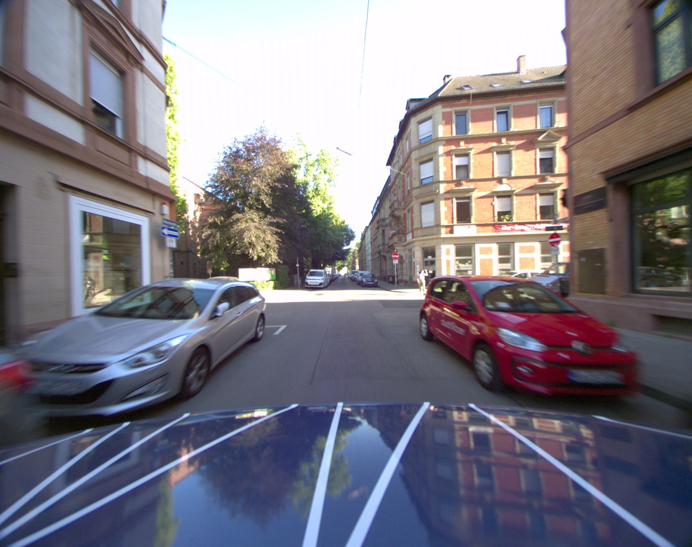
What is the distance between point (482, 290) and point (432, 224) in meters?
18.2

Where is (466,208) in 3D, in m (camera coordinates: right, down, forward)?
(11.06, -5.94, 23.85)

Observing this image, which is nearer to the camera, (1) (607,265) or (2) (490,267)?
(1) (607,265)

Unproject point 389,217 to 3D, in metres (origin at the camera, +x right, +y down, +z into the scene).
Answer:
(5.62, -7.31, 33.65)

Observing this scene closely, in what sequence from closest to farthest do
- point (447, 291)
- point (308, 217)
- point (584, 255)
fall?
point (447, 291) → point (584, 255) → point (308, 217)

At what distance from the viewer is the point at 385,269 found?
38.3m

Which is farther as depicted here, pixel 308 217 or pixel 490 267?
pixel 308 217

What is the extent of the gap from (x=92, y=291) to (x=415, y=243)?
20.4m

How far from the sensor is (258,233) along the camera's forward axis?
2194 cm

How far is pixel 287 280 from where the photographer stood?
2507 cm

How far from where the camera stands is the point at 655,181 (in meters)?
5.31

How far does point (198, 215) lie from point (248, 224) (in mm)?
23524

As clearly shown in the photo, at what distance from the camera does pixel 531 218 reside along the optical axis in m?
19.9

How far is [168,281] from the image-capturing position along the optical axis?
782 centimetres

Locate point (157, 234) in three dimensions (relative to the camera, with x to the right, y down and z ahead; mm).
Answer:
(-5773, -1184, 7663)

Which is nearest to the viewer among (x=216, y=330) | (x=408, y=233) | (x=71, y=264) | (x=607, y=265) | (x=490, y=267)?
(x=216, y=330)

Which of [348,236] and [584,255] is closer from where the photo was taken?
[584,255]

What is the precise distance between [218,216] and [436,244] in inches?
757

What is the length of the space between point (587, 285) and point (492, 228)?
1506 centimetres

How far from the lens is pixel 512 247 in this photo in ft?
66.7

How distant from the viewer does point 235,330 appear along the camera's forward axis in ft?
15.2

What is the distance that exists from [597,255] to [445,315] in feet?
15.9

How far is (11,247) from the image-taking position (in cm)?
430
